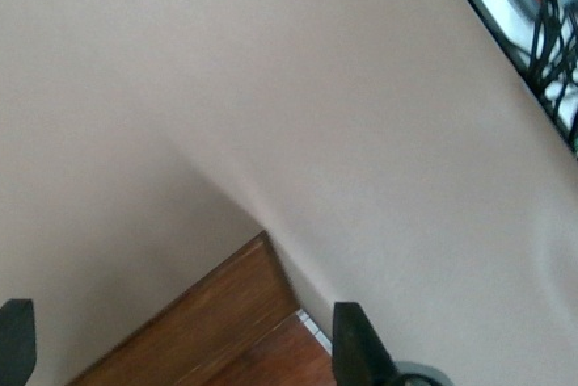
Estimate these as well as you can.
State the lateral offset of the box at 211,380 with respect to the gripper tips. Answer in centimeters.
0.7 cm right.
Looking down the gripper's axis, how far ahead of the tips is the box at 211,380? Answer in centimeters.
About 23.4 cm.
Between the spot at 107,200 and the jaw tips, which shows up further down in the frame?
The jaw tips.
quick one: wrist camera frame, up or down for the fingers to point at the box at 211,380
Down.
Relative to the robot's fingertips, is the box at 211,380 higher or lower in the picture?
Lower.
